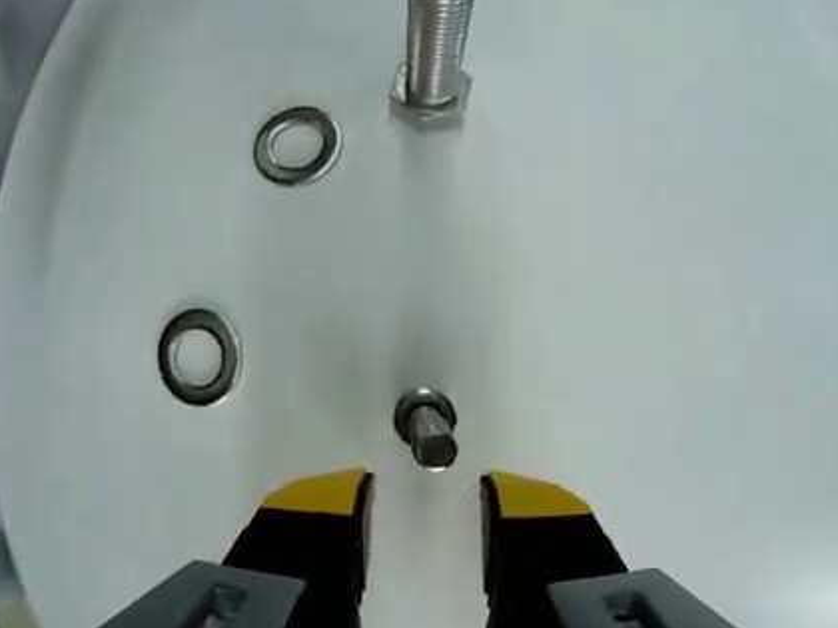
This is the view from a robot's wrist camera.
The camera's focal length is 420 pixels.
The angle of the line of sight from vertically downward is 7°.
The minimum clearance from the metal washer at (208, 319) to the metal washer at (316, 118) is 5.3 cm.
